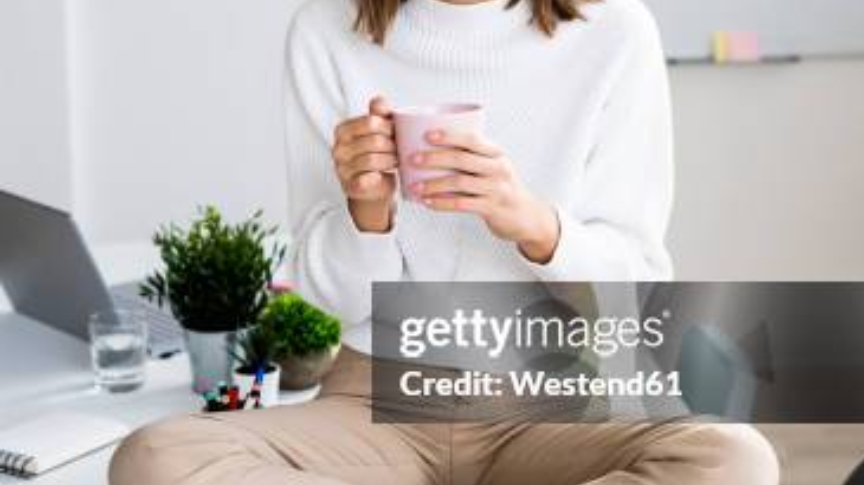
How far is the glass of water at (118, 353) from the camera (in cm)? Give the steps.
Endpoints: (118, 313), (118, 393)
True span ≈ 9.1 cm
Span in pixels = 393 - 313 = 80 px
Focal length ≈ 1470 px
Distance = focal length × true span / span in pixels = 1470 × 9.1 / 80 = 167.2 cm
